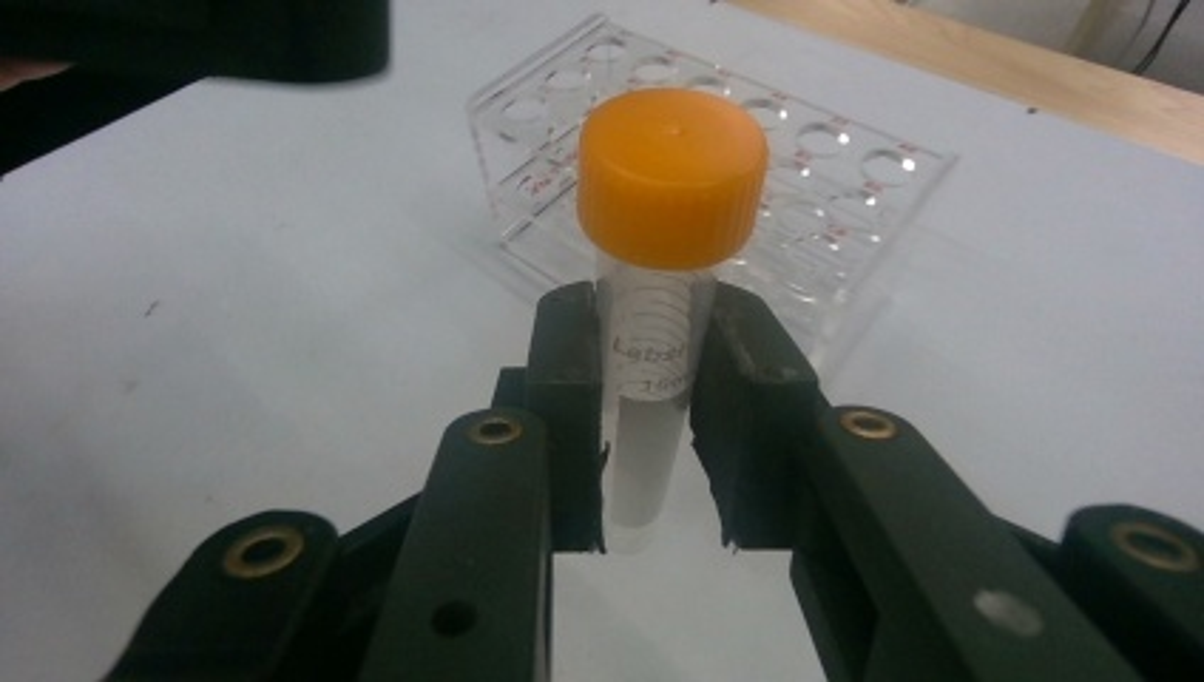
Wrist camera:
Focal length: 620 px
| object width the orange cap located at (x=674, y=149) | 0.019 m |
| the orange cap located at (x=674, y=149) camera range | 0.065 m |
